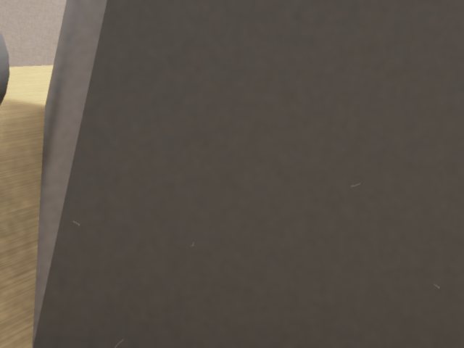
Q: How far into the scene is the spot at 288,270, counting from the camera? I need it in meters. No need to be exact.
A: 0.23
Q: For this image, is the spot at 40,155 less than 0.2 m away from the camera? True or false?
A: false
Q: Is the gap between the camera and the spot at 109,0 smaller than 0.09 m? True or false?
A: false
Q: How far away does the spot at 38,325 sit from the point where this was shot? I need it in meters. No need to be exact.
A: 0.22
Q: Tell me how far into the scene the spot at 230,130 sits, measured from the camera. I need it in meters. No need to be exact.
A: 0.21
Q: At what distance from the camera does the spot at 122,208 appear? I need it in meters. No need to be exact.
A: 0.21
Q: What's the range from the camera to the spot at 45,57? I need it in meters. No need to be exact.
A: 2.68
